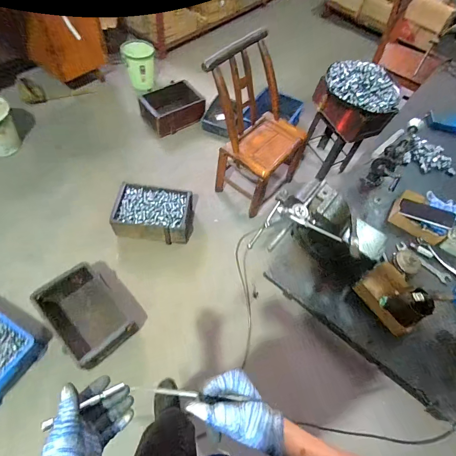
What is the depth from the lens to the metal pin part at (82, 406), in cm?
40.5
